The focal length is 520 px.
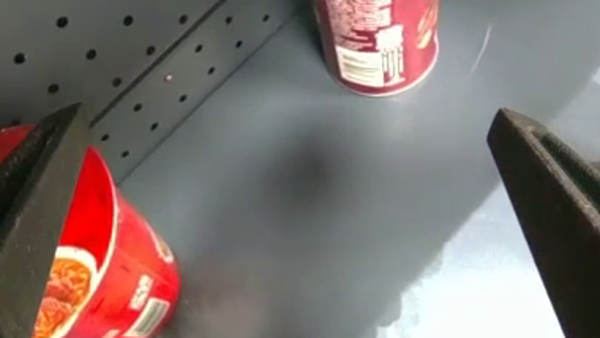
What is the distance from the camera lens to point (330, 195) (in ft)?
0.932

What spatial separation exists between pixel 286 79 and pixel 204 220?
98 mm

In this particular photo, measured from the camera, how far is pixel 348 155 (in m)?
0.291

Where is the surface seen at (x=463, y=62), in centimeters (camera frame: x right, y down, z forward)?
(9.2, -6.0, 30.1)

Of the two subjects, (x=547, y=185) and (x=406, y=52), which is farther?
(x=406, y=52)

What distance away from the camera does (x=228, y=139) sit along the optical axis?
0.305 metres

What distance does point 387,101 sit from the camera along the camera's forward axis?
0.299m

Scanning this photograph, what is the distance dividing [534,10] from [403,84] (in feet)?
0.295

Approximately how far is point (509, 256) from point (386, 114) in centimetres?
9.6

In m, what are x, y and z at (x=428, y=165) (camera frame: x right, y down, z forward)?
(0.067, -0.002, 0.281)

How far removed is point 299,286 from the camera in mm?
270

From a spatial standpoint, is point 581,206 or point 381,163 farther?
point 381,163

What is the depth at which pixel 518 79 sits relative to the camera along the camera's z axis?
294mm

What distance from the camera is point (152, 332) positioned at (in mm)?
261

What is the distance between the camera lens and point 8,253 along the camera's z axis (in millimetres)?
80

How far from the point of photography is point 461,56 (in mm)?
302

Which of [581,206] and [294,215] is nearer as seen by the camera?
[581,206]

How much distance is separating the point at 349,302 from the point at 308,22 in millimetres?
174

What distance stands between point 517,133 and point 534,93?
193 millimetres

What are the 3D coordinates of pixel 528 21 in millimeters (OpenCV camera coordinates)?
(130, -85, 307)

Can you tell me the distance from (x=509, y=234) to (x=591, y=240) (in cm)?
18.3
